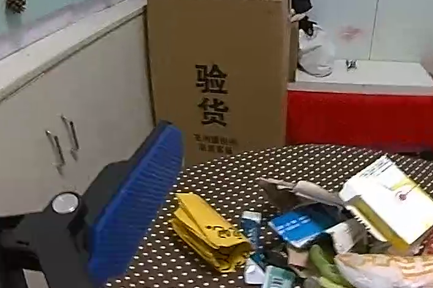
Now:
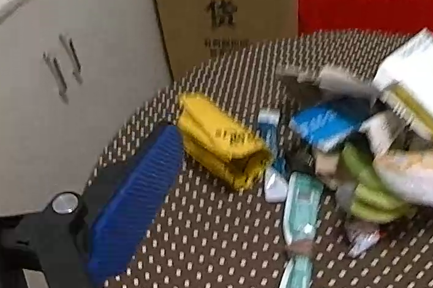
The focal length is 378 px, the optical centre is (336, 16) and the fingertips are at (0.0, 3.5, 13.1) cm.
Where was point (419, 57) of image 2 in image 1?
[379, 177]
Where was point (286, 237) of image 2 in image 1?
out of view
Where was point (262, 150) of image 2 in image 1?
[245, 242]
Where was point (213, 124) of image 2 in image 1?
[203, 217]
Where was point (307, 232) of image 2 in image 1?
out of view
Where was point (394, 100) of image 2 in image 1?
[355, 211]
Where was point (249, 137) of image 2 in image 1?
[234, 231]
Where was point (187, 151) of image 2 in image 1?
[180, 236]
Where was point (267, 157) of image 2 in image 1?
[248, 249]
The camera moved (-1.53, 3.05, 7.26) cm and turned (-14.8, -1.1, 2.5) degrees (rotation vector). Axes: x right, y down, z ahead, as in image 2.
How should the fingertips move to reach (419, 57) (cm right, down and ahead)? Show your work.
Match in image 1: (379, 177)
Lens distortion: large, but it mostly cancels out here
Without the rotation = (379, 177) rotated by (14.8, 1.1, -2.5) degrees = (388, 69)
Disparity in x = 388 − 419 = -31 px
Pixels from centre = 388 − 336 = 52 px
Depth = (focal length × move right − pixels from centre × move ahead) ÷ disparity = (378 × (-1.53) − 52 × 7.26) ÷ (-31) = (-578.34 − 377.52) ÷ (-31) = -955.86 ÷ (-31) = 30.8 cm
Right of the camera ≈ 7.0 cm
Down from the camera ≈ 3.5 cm
Offset = (right, down, depth) − fingertips = (7.0, 3.5, 30.8) − (0.0, 3.5, 13.1) = (7.0, 0.0, 17.7) cm
Would closing now pinch that exact spot? no
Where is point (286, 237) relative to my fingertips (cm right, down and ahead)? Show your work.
Match in image 1: out of view, so can't triangulate
Depth ≈ 26.5 cm
Right of the camera ≈ -4.0 cm
Down from the camera ≈ 17.9 cm
Offset = (right, down, depth) − fingertips = (-4.0, 17.9, 26.5) − (0.0, 3.5, 13.1) = (-4.0, 14.4, 13.4) cm
Would closing now pinch that exact spot? no
